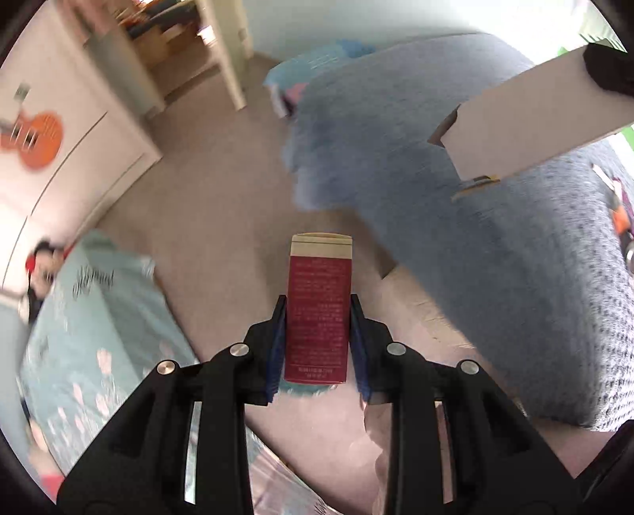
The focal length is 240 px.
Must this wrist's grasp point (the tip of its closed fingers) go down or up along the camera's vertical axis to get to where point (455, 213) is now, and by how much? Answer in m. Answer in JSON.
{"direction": "up", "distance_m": 0.067}

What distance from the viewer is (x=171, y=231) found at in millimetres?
945

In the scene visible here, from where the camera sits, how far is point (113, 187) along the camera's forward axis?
95.6 cm

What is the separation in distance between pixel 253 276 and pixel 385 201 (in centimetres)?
70.5

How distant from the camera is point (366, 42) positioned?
0.710 meters

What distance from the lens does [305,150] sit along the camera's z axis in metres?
0.283

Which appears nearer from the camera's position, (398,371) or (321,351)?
(398,371)

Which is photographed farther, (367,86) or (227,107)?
(227,107)

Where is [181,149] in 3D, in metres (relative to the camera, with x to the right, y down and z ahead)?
(-0.733, -0.537, 1.085)

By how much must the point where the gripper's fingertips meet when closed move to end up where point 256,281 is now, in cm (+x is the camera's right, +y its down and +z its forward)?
(-22.3, 7.9, 73.5)

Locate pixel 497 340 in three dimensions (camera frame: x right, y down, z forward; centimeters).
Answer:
(21.2, 10.7, 21.8)

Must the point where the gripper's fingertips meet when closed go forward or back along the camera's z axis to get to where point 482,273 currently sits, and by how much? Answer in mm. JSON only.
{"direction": "forward", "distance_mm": 64}

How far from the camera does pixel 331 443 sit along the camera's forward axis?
0.726 m

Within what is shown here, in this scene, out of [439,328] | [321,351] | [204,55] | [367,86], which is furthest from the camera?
[204,55]

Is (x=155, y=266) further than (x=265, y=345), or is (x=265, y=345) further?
(x=155, y=266)

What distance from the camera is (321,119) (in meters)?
0.242

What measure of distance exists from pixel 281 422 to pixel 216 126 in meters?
1.426

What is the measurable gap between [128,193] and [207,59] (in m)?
1.280

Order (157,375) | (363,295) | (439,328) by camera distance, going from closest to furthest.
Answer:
(157,375) → (439,328) → (363,295)

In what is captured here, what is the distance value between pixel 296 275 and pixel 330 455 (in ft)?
3.273

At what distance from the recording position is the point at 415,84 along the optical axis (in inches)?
9.06

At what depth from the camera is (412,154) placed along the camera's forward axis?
0.680 feet

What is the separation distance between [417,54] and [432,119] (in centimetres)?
16.0

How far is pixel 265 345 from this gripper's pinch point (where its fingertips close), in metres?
0.048

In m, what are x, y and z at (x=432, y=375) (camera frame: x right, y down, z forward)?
(0.038, 0.042, 0.067)

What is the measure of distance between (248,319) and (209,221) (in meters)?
0.435

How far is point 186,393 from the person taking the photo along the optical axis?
6.4 cm
